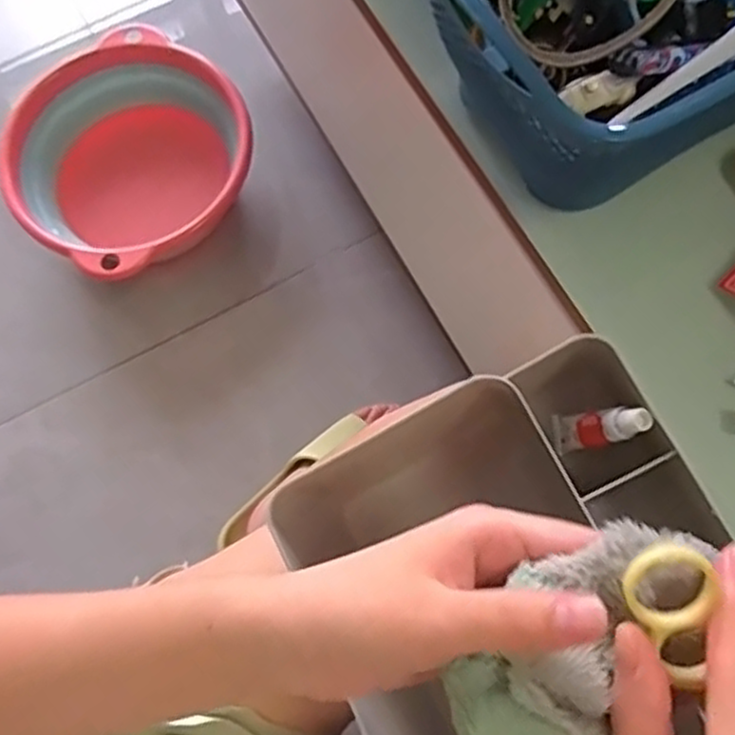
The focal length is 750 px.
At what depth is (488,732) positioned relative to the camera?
22.3 cm

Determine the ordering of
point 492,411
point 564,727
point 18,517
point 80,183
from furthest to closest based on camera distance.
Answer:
point 80,183 → point 18,517 → point 492,411 → point 564,727

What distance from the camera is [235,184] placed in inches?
31.41

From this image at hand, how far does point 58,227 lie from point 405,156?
1.318 ft

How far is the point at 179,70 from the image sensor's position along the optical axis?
87.0 cm

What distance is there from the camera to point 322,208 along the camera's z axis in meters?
0.909

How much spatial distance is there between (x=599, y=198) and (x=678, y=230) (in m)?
0.048

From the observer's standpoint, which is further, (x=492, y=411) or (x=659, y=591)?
(x=492, y=411)

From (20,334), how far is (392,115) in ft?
1.638

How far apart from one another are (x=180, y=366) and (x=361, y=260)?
0.241 m

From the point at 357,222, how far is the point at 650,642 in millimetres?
732

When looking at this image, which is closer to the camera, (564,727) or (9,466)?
(564,727)

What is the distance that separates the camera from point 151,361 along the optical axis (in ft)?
2.834

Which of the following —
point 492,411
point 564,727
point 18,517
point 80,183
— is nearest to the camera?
point 564,727

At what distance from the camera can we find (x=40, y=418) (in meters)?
0.847

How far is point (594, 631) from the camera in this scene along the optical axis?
0.202 metres

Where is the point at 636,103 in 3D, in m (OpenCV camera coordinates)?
(0.121, -0.118, 0.339)

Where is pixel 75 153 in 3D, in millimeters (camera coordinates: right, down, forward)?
(-351, -256, 913)

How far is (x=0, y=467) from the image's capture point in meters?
0.840

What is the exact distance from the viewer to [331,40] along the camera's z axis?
33.06 inches

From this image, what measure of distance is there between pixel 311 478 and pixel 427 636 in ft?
0.350

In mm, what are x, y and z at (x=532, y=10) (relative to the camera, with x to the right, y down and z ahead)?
(81, -174, 372)

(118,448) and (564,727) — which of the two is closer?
(564,727)
